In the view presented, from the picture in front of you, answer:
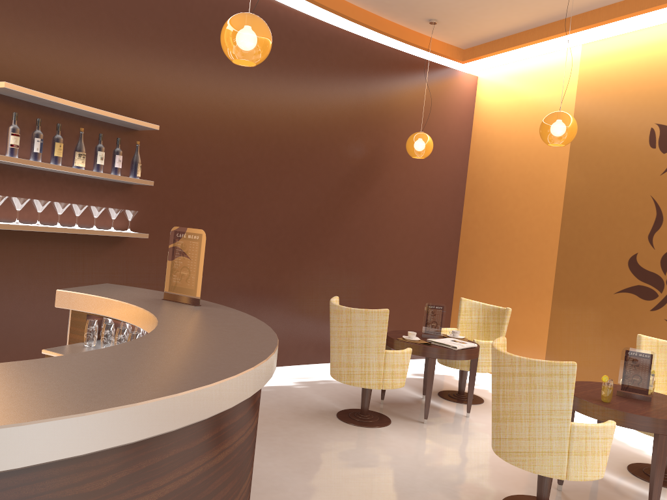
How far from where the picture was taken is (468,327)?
6360 mm

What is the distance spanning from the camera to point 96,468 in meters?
1.40

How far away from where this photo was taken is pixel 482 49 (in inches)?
269

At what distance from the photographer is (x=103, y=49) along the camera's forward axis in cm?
440

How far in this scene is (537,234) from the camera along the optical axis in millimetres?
6502

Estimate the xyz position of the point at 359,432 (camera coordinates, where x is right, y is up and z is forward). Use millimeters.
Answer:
(212, -1470, 4647)

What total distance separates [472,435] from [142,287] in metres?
3.06

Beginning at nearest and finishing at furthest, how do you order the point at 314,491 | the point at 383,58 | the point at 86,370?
the point at 86,370 < the point at 314,491 < the point at 383,58

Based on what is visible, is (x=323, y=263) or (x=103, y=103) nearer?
(x=103, y=103)

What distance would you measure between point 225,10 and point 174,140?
1.34 m

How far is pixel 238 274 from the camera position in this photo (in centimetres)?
569

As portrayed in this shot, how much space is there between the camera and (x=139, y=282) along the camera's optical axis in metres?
4.89

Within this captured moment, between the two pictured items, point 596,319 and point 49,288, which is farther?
point 596,319

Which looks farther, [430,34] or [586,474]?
[430,34]

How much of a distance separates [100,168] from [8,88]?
881 mm

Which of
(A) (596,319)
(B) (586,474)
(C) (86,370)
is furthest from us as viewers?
(A) (596,319)

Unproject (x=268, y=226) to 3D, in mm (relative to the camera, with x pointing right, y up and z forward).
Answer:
(-662, 243, 5896)

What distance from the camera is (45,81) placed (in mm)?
4032

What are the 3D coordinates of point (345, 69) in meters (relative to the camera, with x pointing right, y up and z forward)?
(0.13, 1.99, 6.36)

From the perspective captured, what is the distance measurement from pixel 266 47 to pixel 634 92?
409 cm

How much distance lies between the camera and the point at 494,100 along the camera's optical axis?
7.23 metres

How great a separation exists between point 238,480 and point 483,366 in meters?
4.15

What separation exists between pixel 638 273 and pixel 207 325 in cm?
452
